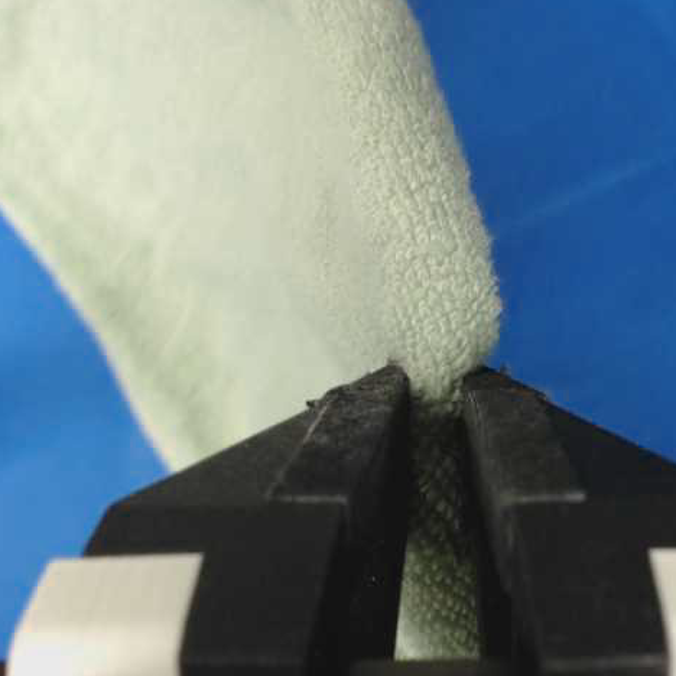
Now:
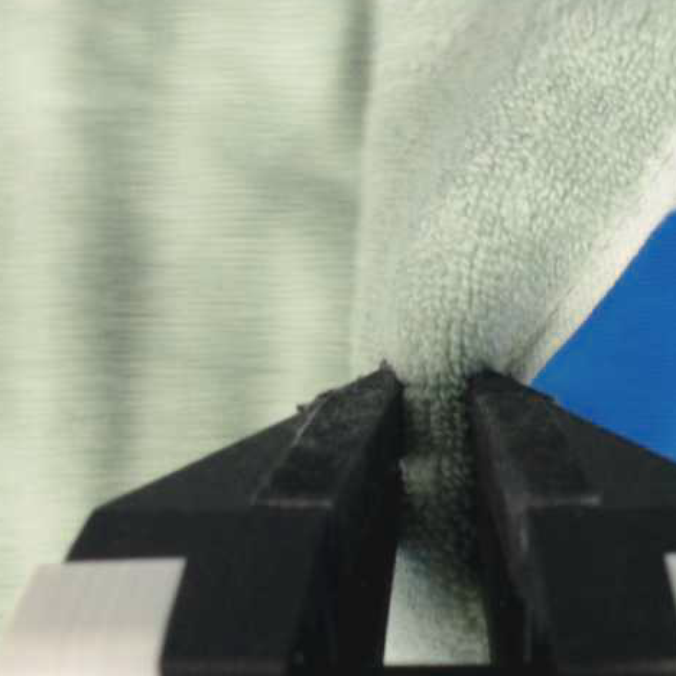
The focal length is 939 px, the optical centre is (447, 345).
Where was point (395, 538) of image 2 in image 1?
moved
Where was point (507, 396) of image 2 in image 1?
on the gripper
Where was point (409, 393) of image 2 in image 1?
moved
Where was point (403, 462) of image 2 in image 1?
moved
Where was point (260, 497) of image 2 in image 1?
on the gripper
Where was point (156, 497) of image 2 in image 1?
on the gripper
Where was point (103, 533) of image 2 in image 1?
on the gripper
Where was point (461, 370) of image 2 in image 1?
moved
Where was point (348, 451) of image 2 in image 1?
on the gripper
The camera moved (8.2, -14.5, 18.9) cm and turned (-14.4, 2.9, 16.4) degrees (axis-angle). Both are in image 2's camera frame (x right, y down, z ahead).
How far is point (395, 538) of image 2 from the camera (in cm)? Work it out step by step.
In image 1: it moved, so can't triangulate
Depth ~ 13.6 cm
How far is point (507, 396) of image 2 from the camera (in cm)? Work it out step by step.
In image 1: it moves with the camera, so can't triangulate
Depth ~ 12.5 cm
